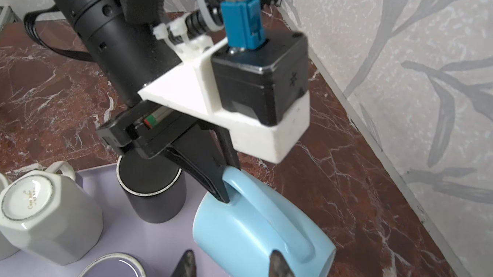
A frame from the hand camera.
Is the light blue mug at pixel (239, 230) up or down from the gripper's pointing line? Down.
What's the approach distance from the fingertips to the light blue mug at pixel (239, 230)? Roughly 3.1 in.
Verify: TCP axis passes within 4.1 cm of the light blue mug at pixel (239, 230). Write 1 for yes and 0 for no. 0
